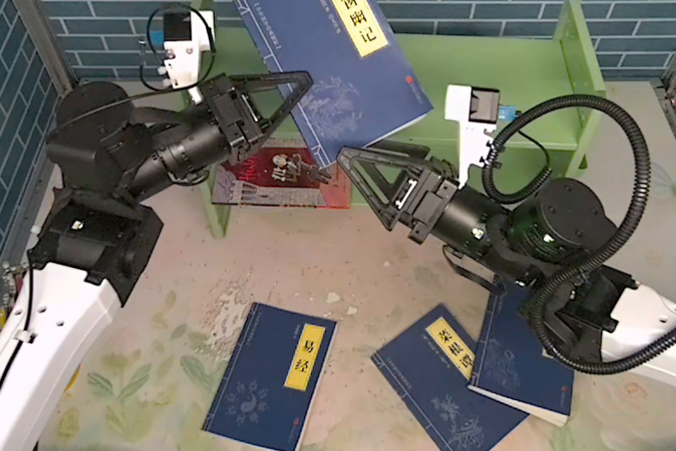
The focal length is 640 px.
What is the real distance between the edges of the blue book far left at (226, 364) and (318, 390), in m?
0.13
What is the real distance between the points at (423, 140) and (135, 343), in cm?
55.2
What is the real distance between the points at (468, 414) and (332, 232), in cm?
34.1
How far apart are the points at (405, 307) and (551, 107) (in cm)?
51.2
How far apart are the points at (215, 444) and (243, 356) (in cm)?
11.6
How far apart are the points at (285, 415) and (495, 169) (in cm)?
46.7
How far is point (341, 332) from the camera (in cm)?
91.7
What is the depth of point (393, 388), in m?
0.87
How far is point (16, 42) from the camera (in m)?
1.13
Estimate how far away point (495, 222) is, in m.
0.57
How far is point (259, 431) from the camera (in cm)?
82.5
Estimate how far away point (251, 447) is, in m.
0.81
